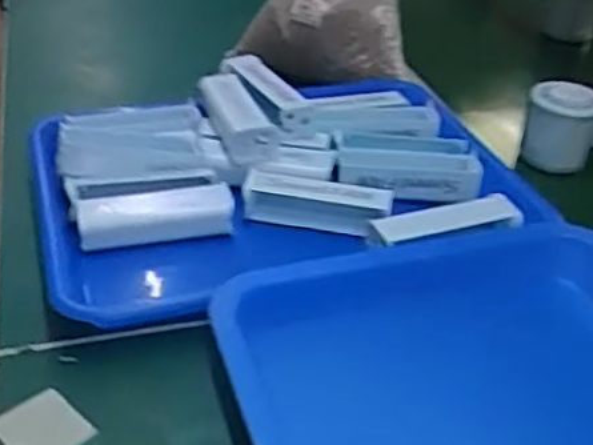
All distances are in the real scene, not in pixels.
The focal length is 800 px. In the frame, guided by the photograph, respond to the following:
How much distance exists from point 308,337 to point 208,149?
0.191 meters

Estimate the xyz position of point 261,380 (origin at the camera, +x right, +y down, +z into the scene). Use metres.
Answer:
(-0.021, 0.095, 0.481)

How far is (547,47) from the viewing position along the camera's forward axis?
958mm

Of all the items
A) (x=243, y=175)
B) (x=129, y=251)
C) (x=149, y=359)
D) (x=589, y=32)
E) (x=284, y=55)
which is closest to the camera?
(x=149, y=359)

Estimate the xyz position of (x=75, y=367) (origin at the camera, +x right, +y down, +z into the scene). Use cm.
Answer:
(-12.5, 8.2, 45.0)

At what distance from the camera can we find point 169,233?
541 mm

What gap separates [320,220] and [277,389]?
0.434ft

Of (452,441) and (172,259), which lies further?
(172,259)

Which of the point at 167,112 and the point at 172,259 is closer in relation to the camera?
the point at 172,259

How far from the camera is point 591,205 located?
71.4 cm

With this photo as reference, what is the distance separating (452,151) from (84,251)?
11.00 inches

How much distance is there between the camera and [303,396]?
0.487m

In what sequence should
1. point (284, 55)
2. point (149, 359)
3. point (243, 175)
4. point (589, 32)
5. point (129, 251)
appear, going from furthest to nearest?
point (589, 32) > point (284, 55) > point (243, 175) > point (129, 251) > point (149, 359)

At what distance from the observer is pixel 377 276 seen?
0.478 metres

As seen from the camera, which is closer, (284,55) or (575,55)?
(284,55)

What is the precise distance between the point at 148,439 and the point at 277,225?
0.645 feet

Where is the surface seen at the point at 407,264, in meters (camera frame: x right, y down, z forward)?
(0.066, 0.025, 0.482)

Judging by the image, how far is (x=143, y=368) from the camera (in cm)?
45.5

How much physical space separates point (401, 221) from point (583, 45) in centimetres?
53.1

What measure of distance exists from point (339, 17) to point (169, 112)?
18.0 cm

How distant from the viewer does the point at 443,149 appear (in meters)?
0.606

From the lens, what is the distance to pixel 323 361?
0.482m

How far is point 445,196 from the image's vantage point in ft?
1.902
